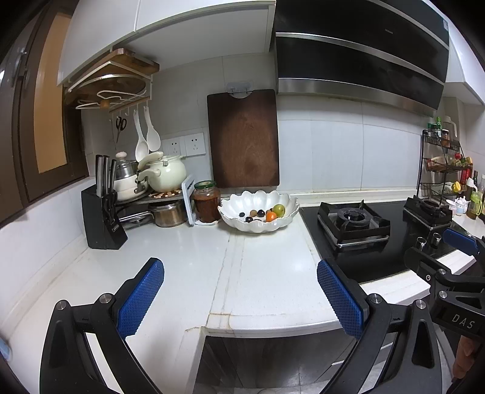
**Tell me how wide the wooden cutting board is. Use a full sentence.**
From the image, the width of the wooden cutting board is estimated at 267 millimetres.

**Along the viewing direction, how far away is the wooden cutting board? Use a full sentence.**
The wooden cutting board appears at a camera distance of 694 millimetres.

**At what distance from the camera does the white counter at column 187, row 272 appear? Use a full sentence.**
Measured from the camera, the white counter is 445 millimetres away.

